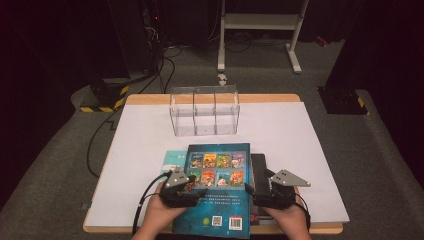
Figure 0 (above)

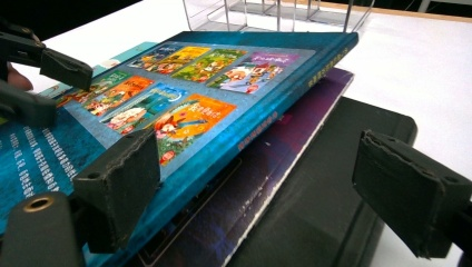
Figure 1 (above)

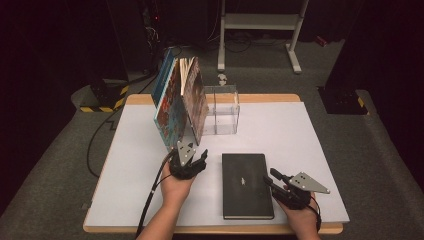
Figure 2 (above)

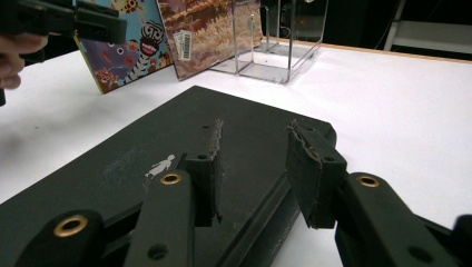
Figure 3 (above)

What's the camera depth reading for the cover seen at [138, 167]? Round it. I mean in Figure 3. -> About 0.17 metres.
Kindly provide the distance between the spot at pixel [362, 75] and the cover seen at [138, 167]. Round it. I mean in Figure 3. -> The distance is about 0.31 metres.
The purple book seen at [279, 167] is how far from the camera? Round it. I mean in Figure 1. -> Close to 0.14 metres.
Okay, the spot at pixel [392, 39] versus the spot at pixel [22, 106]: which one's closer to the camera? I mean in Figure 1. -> The spot at pixel [22, 106] is the nearer one.
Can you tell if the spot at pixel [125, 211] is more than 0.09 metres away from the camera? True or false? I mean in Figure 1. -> false
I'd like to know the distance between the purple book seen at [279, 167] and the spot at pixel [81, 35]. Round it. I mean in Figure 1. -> About 0.47 metres, straight-line.
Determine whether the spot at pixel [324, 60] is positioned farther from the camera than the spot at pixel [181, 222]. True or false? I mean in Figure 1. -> true
